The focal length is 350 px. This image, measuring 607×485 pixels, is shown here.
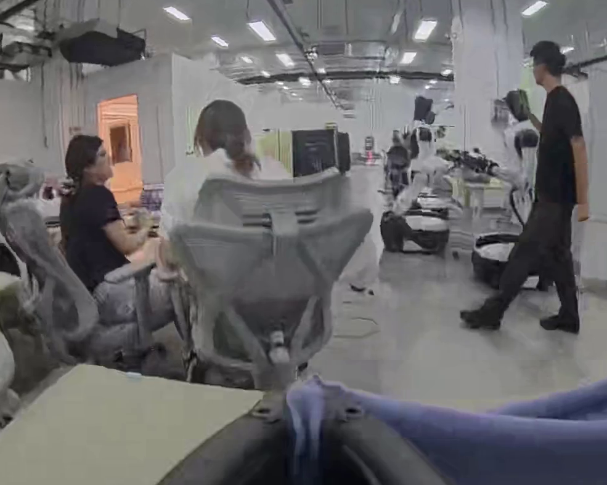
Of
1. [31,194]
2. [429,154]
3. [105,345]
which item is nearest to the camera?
[31,194]

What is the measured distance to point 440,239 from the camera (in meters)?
3.284

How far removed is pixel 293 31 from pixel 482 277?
661.2 cm

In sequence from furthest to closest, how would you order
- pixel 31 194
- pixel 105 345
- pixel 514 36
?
pixel 514 36 > pixel 105 345 > pixel 31 194

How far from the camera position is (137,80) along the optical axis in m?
5.731

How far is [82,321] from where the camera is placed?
1097 mm

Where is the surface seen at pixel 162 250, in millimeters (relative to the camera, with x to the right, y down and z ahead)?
(-451, 27, 1068)

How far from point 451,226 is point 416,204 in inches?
19.25

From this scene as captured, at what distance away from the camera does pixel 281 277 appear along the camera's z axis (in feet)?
2.872

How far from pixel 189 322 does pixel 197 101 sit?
620.7cm

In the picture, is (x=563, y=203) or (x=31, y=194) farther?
(x=563, y=203)

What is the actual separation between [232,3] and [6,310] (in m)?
6.671

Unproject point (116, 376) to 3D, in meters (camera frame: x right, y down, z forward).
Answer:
(-0.554, 0.400, 0.899)

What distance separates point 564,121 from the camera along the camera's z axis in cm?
140.9

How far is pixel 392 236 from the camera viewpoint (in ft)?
11.091

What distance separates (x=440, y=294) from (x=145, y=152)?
18.849 ft

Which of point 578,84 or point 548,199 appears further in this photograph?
point 578,84

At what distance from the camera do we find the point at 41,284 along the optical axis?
1067 millimetres

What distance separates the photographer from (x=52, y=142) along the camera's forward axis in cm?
554.4

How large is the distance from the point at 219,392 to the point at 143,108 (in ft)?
21.031

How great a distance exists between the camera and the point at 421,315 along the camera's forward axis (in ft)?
7.069

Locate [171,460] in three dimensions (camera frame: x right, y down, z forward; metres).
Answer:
(-0.285, 0.471, 0.628)

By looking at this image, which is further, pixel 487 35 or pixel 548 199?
pixel 487 35
